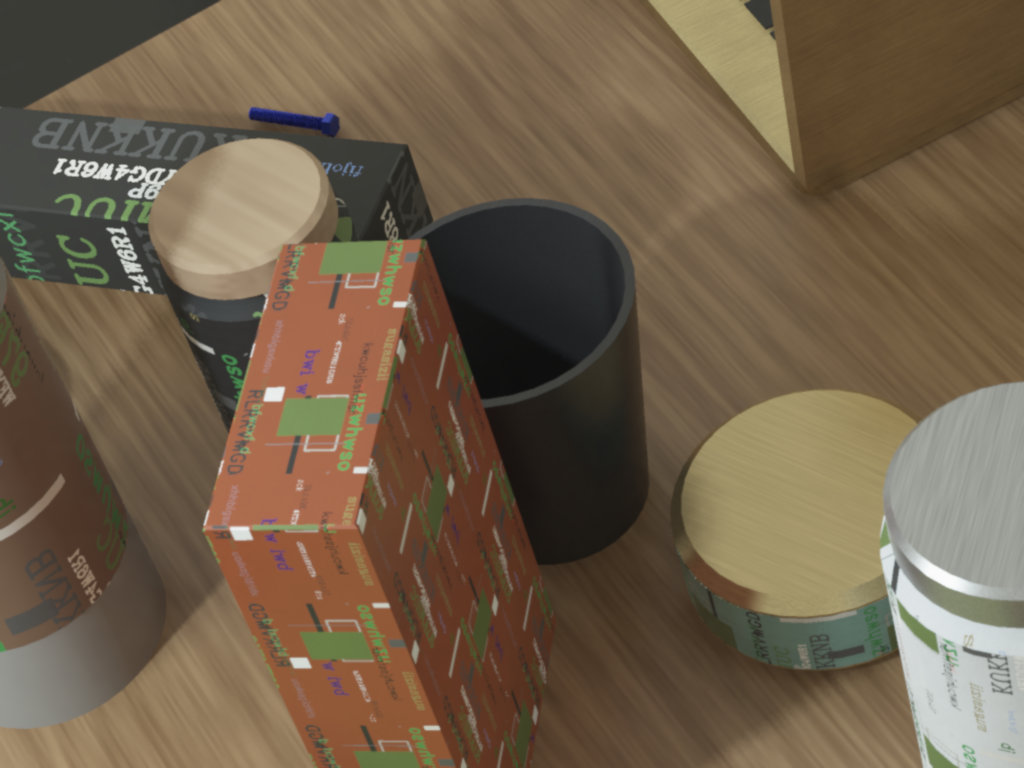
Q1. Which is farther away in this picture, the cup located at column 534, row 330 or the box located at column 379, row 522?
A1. the cup

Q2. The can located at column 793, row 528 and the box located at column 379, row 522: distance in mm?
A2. about 171 mm

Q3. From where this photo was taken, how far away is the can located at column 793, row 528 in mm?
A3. about 864 mm

